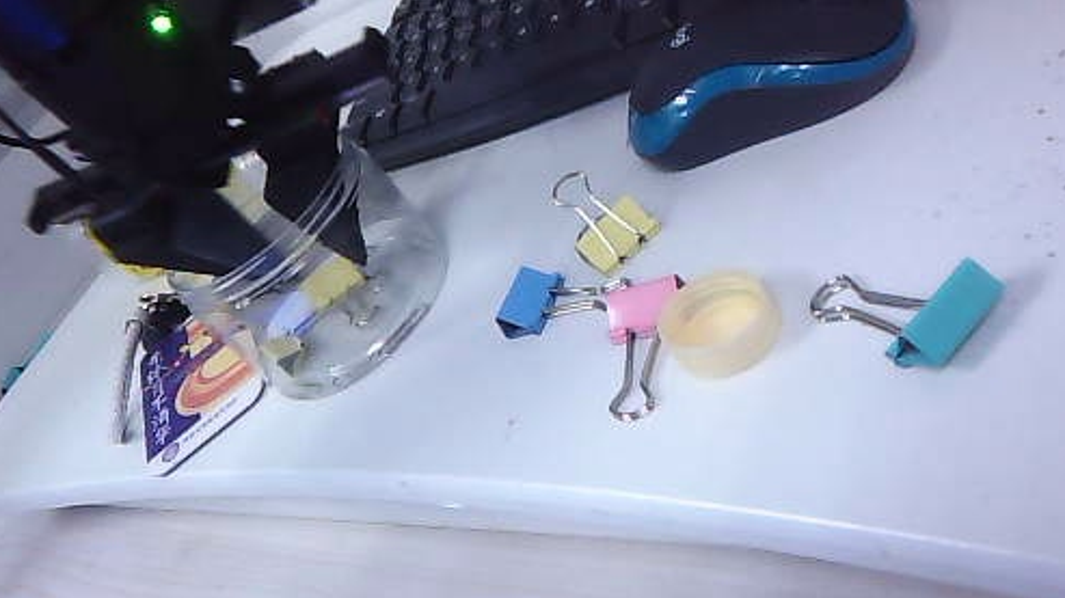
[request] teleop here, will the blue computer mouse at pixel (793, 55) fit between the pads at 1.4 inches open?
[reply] no
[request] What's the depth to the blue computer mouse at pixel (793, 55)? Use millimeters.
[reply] 314 millimeters
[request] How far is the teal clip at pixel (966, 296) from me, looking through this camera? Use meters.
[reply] 0.23 meters
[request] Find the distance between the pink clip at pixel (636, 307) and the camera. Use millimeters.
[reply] 310 millimeters
